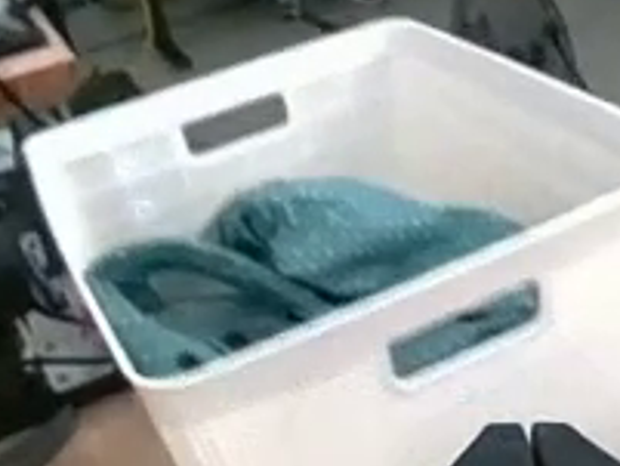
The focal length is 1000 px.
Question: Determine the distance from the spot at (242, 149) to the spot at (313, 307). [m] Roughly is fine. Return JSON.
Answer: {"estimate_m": 0.26}

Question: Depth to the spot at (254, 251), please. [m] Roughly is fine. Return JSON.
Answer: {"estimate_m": 0.55}

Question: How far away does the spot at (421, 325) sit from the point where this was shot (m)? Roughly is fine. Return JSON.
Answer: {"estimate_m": 0.45}

